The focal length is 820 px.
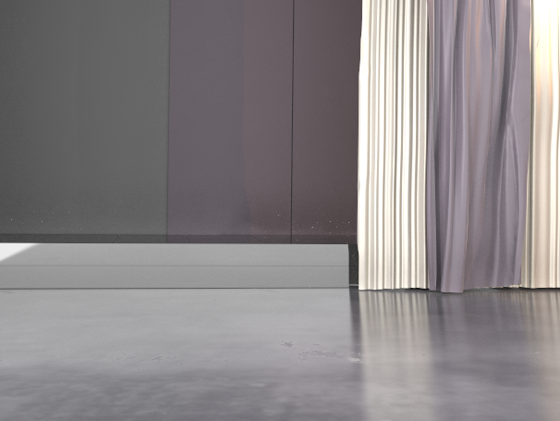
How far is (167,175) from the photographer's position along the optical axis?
650cm

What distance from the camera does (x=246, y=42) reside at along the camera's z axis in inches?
258

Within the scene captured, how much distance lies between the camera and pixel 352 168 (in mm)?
6703

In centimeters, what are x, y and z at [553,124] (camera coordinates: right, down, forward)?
(190, -60, 573)

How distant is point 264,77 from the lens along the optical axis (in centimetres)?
658

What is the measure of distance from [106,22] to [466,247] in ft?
10.7

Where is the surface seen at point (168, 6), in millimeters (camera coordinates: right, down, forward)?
(-892, -1635, 6464)

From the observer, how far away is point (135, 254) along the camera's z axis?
5469 mm

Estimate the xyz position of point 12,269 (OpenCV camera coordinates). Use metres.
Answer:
(-1.76, 0.39, 5.35)

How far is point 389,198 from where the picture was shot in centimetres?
556

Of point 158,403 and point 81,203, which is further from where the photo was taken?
point 81,203

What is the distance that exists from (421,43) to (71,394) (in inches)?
148

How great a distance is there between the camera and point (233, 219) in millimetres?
6571

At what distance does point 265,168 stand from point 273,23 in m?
1.18

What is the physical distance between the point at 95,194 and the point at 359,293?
2.33m

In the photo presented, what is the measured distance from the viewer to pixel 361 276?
555cm

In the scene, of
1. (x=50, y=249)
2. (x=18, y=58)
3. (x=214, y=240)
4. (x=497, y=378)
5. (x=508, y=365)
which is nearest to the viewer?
(x=497, y=378)

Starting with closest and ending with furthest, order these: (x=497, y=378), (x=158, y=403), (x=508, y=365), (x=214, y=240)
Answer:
(x=158, y=403), (x=497, y=378), (x=508, y=365), (x=214, y=240)

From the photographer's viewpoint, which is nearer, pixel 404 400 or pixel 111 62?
pixel 404 400

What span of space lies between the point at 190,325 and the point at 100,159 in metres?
2.74

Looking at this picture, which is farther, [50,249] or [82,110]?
[82,110]

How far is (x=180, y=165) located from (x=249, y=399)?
4017mm

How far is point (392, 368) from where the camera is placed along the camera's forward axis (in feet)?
10.3
